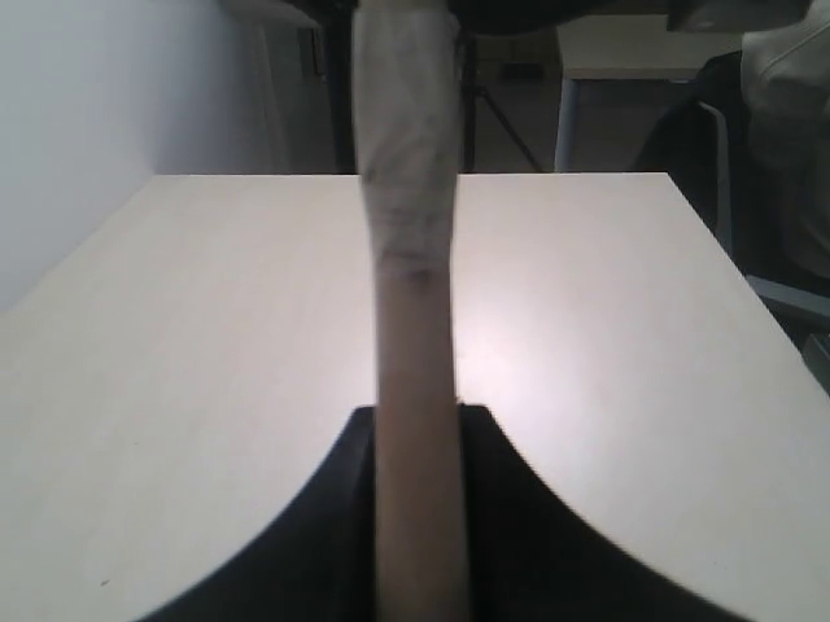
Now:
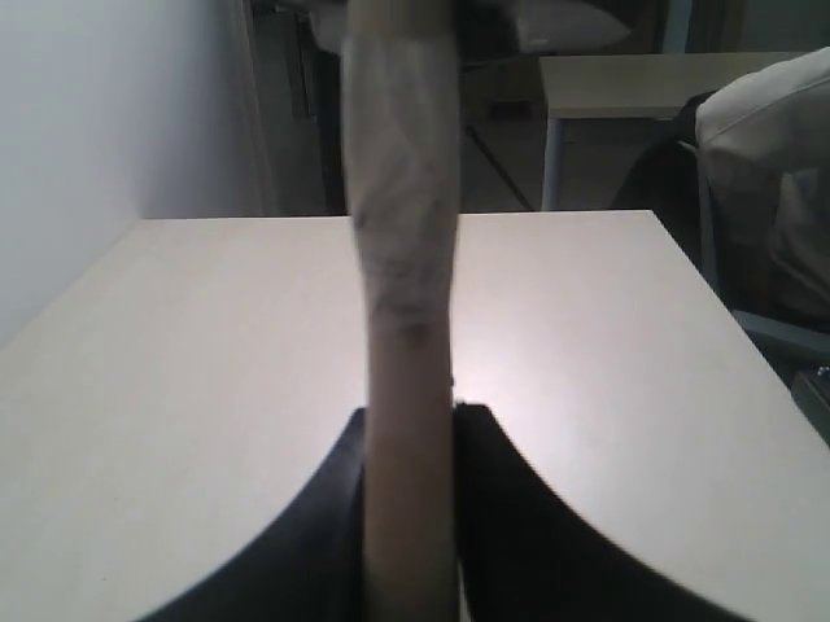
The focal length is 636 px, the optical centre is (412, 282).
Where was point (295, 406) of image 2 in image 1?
[308, 362]
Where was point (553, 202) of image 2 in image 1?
[565, 165]
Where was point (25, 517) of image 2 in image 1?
[46, 464]
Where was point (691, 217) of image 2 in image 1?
[708, 180]
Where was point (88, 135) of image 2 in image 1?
[100, 89]
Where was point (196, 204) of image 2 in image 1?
[207, 161]
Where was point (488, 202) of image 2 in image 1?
[499, 165]
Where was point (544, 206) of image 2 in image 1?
[555, 168]
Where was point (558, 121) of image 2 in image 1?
[573, 81]
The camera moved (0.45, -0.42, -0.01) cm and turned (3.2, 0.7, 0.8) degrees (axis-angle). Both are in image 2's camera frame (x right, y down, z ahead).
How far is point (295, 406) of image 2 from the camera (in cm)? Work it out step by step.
Match in image 1: (308, 362)
Lens distortion: small
Corrected for the turn = (308, 362) rotated by (-3.2, -0.7, -0.8) degrees = (300, 400)
Disparity in y = 400 - 406 = -6 px, too small to triangulate
Depth by eye ≈ 51.5 cm
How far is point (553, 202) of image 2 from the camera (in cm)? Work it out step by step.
Match in image 1: (565, 165)
Lens distortion: small
Corrected for the turn = (565, 165) rotated by (-3.2, -0.7, -0.8) degrees = (554, 200)
Disparity in y = 200 - 202 = -2 px, too small to triangulate
Depth by eye ≈ 168.1 cm
